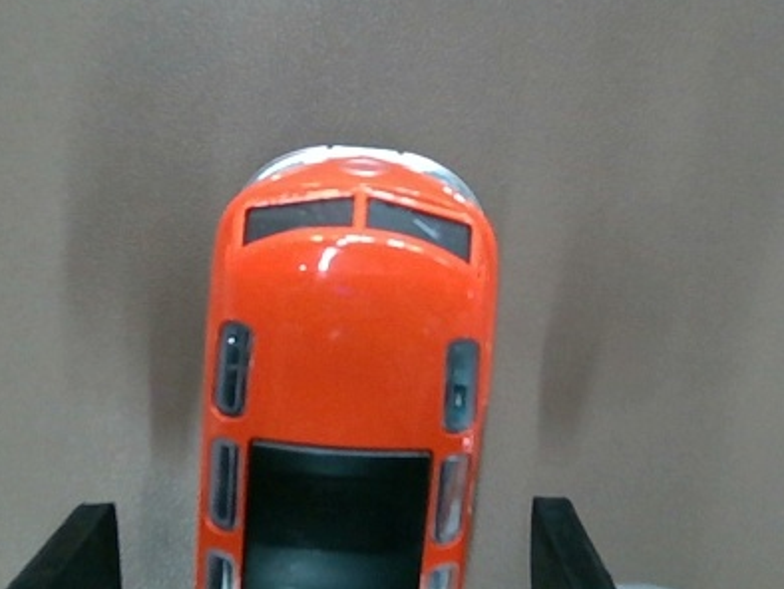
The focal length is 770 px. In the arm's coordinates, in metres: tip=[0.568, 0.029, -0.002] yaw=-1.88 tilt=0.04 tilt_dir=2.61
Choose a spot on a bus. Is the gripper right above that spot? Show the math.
Bus: at (351, 343)
Going straight down, the gripper lands at: (327, 523)
Offset right in the image ≈ 0.008 m
Offset up in the image ≈ 0.052 m
Image right, in the arm's axes = (cos(yaw), sin(yaw)) = (cos(-1.88), sin(-1.88)) = (-0.304, -0.953)
Image up, in the arm's axes = (-sin(yaw), cos(yaw)) = (0.953, -0.304)
Move = offset right * image right + offset up * image up = 0.008 * (-0.304, -0.953) + 0.052 * (0.953, -0.304) = (0.047, -0.023) m
New position = tip + move = (0.568, 0.029) + (0.047, -0.023) = (0.615, 0.006) m
Length of the move = sqrt(0.047^2 + (-0.023)^2) = 0.052 m
Lined up (within 0.02 m)? 0.052 >= 0.02, so no
